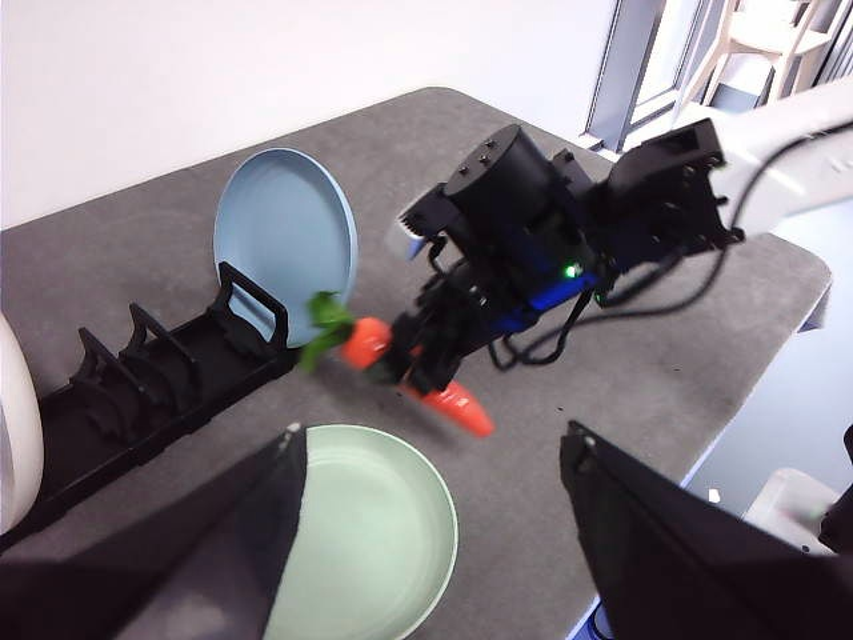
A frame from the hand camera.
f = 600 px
Right or left: which way to slide the gripper toward the carrot located at (455,406)? Reply in plain English.
The carrot located at (455,406)? right.
From the fingertips, how far forward (along the gripper axis) is the carrot located at (455,406)? Reply in plain English.
About 14.1 inches.
